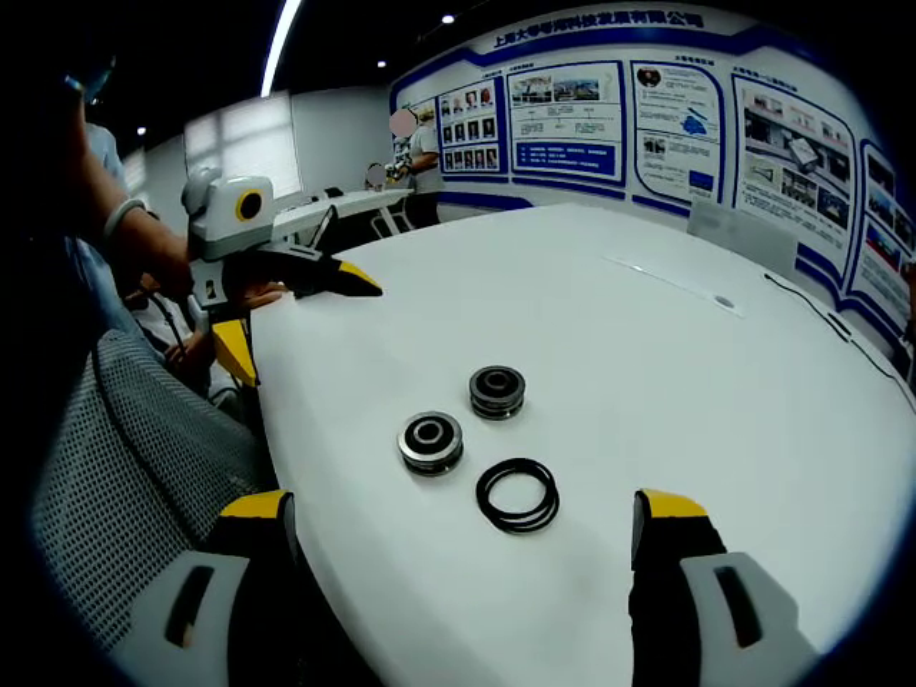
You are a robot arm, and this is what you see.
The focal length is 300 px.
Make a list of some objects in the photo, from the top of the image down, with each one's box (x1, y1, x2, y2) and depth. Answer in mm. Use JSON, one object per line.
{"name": "blue white wall poster", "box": [508, 62, 625, 183], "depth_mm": 1744}
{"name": "blue white wall poster", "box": [438, 79, 501, 175], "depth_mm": 2438}
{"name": "blue white wall poster", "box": [409, 99, 439, 129], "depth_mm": 2805}
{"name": "metal bearing", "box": [469, 365, 525, 419], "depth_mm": 210}
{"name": "metal bearing", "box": [398, 411, 464, 477], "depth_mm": 175}
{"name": "black rubber ring", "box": [475, 458, 560, 534], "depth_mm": 148}

